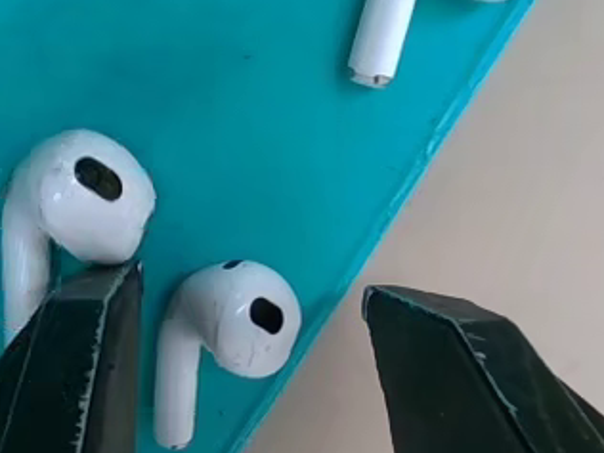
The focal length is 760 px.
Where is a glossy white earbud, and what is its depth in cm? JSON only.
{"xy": [234, 308], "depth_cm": 9.8}
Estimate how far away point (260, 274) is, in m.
0.10
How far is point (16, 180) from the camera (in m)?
0.09
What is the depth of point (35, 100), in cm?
9.5
